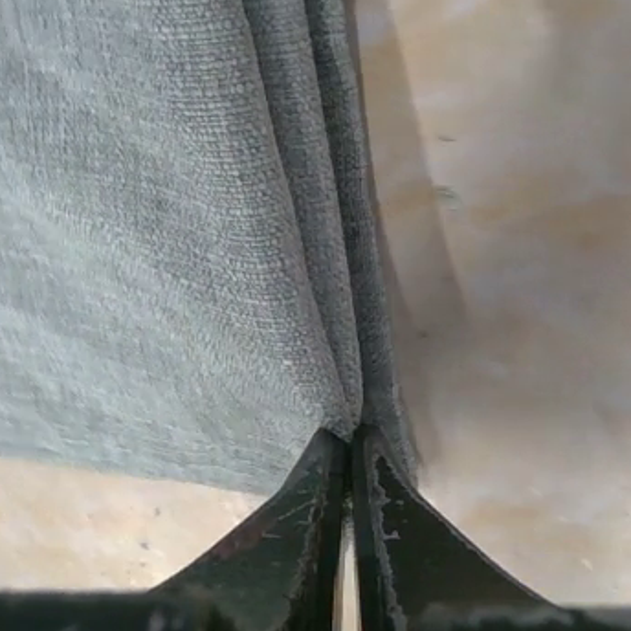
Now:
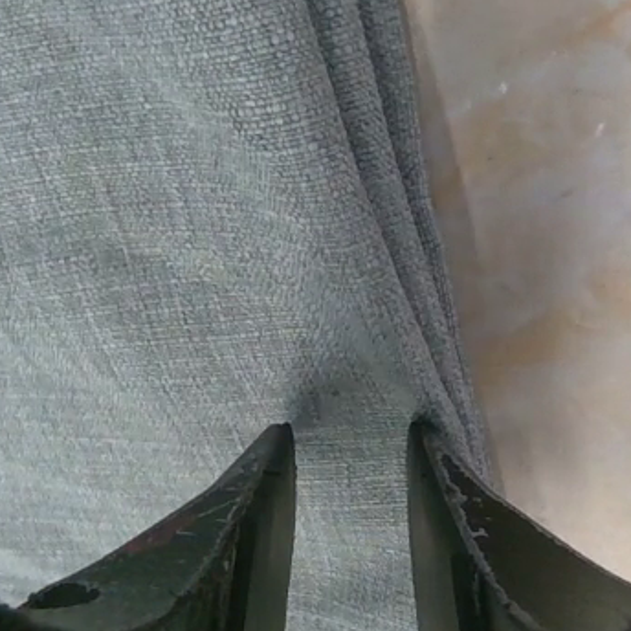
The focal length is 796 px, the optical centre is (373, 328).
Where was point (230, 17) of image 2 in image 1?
out of view
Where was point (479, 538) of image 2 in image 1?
on the gripper
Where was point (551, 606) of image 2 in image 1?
on the gripper
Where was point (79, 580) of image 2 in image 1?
on the gripper
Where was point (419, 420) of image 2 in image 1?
on the gripper
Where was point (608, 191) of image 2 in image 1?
out of view
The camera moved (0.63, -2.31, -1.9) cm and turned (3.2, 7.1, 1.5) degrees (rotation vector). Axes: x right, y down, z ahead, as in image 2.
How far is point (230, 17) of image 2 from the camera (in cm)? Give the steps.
In image 1: out of view, so can't triangulate
Depth ≈ 11.9 cm
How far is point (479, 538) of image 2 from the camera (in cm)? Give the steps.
In image 1: it moves with the camera, so can't triangulate
Depth ≈ 9.0 cm
